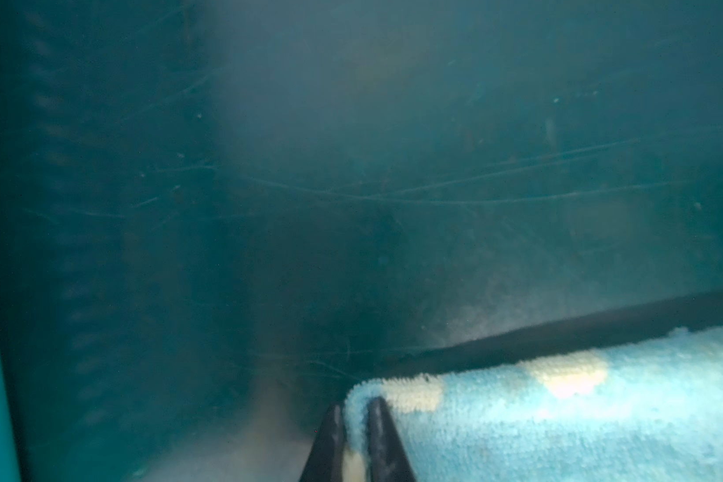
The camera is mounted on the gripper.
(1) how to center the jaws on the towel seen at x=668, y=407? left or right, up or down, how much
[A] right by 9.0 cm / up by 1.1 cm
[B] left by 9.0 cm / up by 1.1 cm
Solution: [A] right by 9.0 cm / up by 1.1 cm
